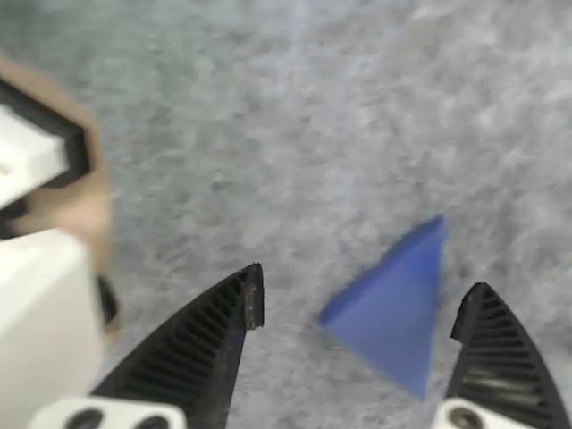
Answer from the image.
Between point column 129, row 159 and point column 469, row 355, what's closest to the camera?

Point column 469, row 355 is the nearer one.

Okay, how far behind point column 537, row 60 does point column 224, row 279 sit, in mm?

Depth difference is 21 millimetres.

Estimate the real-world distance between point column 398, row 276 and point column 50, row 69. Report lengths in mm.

It comes to 110 millimetres.

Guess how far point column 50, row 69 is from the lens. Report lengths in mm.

104 millimetres.

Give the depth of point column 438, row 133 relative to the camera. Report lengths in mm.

105 millimetres.

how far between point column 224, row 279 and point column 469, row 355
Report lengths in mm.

Close to 66 millimetres.

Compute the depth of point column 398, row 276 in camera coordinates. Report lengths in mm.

The depth is 120 millimetres.

